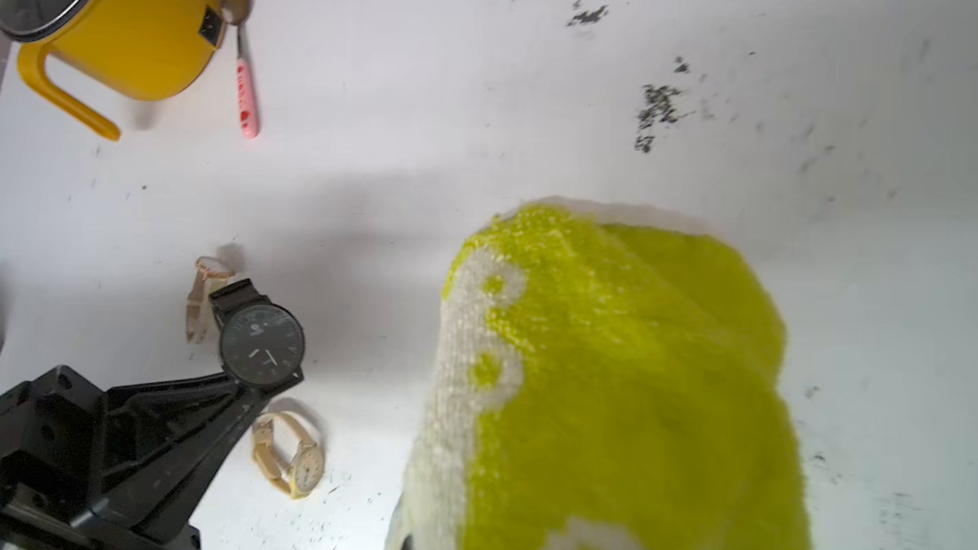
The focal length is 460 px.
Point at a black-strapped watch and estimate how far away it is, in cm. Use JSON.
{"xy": [262, 341], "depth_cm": 22.4}
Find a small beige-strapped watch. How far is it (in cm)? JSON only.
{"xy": [294, 478], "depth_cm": 34.4}
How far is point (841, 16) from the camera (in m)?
0.294
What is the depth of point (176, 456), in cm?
20.7
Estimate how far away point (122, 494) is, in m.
0.194
